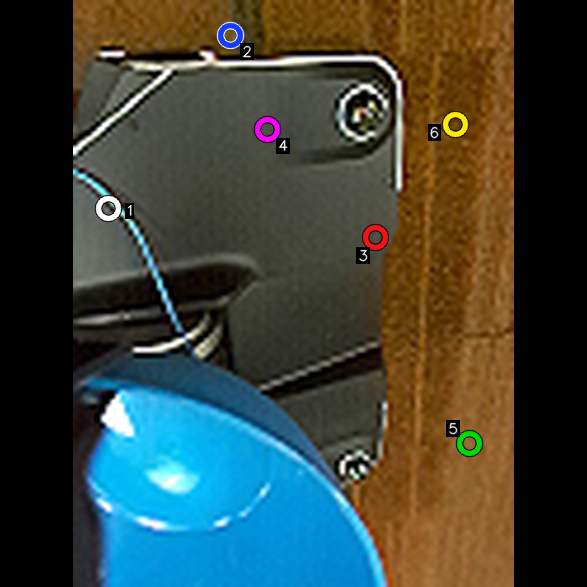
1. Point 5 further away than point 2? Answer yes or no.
yes
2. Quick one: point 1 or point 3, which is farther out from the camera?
Probably point 3.
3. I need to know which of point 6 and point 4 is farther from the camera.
Probably point 6.
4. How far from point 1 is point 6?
Around 26.2 inches.
